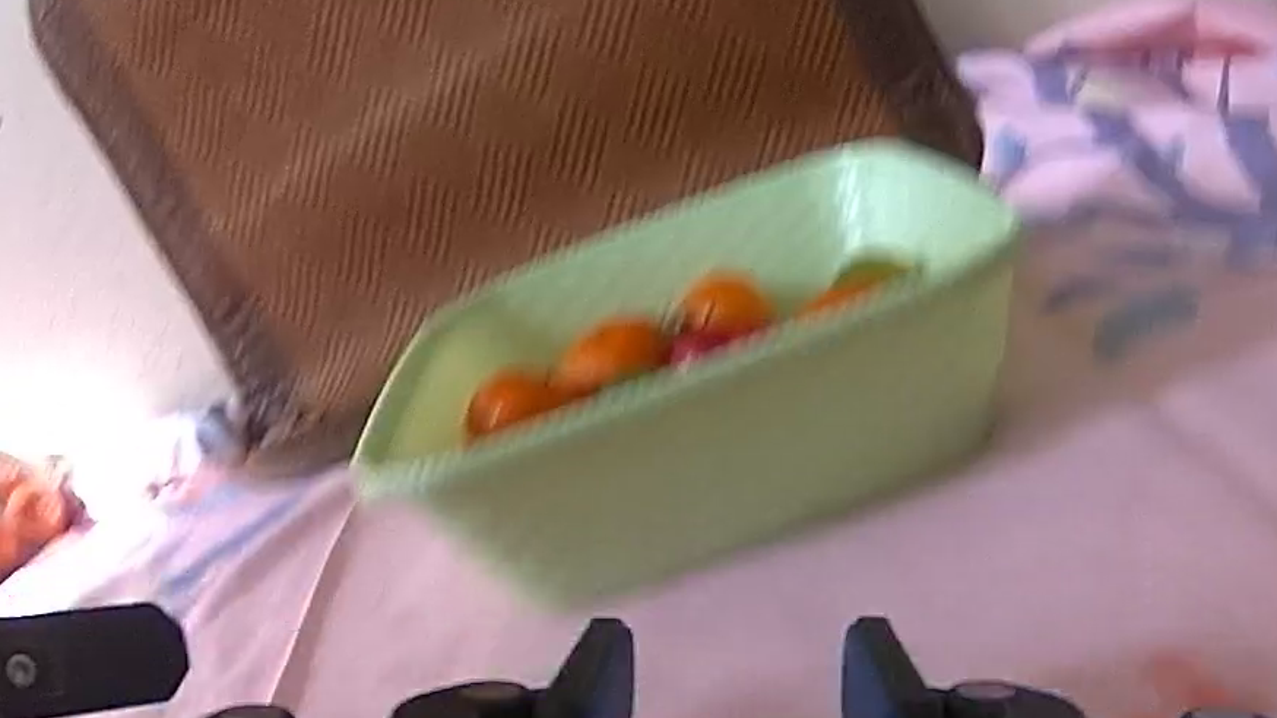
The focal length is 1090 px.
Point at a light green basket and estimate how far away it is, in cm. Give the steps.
Pixel: (680, 468)
Endpoints: (386, 498), (1012, 263)
Apparent size = sqrt((1012 - 386)^2 + (498 - 263)^2) = 669 px
Real size: about 14.9 cm
Distance from the camera = focal length * real size / apparent size = 1090 * 14.9 / 669 = 24.3 cm
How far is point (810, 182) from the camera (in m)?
0.380
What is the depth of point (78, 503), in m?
0.536
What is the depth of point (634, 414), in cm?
23.0
